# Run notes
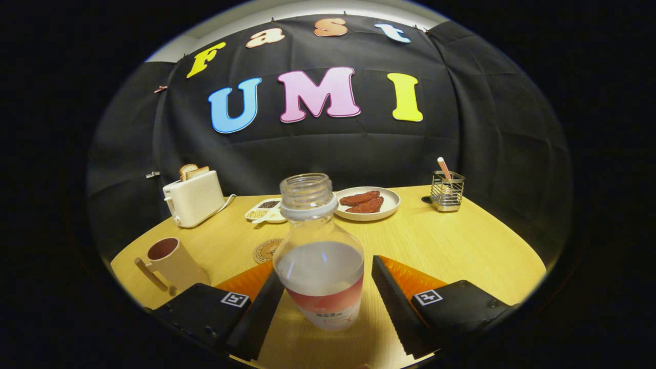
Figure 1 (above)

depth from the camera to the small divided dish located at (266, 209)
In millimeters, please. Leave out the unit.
464
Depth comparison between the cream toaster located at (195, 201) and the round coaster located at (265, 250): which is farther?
cream toaster
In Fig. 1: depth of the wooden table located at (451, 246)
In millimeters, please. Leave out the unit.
223
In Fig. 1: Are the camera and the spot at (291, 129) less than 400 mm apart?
No.
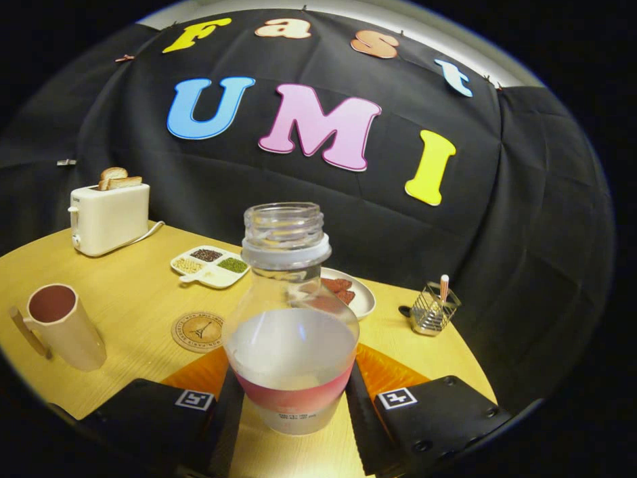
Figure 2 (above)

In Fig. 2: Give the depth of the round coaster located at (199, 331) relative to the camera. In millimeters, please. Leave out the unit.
240
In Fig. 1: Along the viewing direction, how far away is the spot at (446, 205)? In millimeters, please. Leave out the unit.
343
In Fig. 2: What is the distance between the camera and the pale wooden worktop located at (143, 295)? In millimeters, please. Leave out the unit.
272
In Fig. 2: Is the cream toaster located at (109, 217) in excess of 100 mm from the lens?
Yes.
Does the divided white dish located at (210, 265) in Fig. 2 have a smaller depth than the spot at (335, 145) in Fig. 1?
Yes.
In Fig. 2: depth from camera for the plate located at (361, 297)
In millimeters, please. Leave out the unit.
452
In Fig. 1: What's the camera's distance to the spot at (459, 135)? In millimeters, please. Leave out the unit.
621
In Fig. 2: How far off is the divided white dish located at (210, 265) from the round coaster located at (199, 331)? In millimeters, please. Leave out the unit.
207
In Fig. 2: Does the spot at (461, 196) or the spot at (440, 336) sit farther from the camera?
spot at (461, 196)
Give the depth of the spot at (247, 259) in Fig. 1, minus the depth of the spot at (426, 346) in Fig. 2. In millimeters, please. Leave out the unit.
-79
